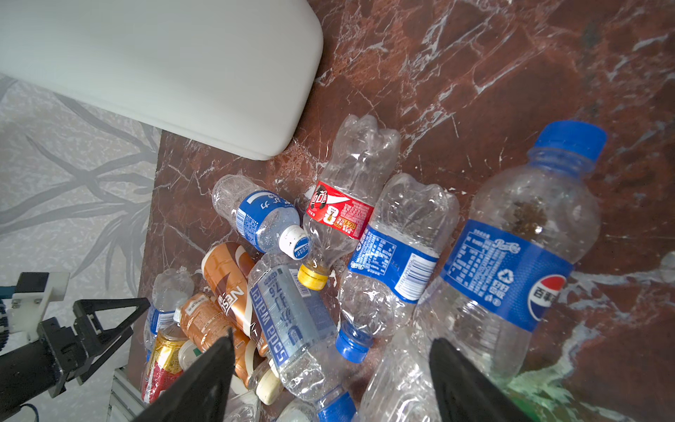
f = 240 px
Turning the photo 90 degrees so its left edge becomes the bottom, would the Pepsi bottle seen at (512, 263) be above or below the gripper?
Answer:
above
If the red-labelled bottle seen at (343, 208) were moved to the other side of the Pepsi bottle seen at (512, 263), which way would it travel in the picture, right or left?
Answer:
right
